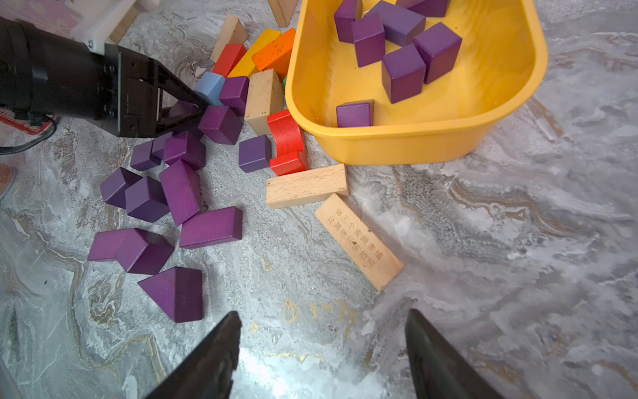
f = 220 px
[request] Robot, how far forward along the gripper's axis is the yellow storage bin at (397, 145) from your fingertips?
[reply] Approximately 89mm.
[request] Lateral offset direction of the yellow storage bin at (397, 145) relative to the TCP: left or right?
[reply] Right.
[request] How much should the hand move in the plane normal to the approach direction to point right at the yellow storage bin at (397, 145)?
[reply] 52mm to the right, 48mm up.
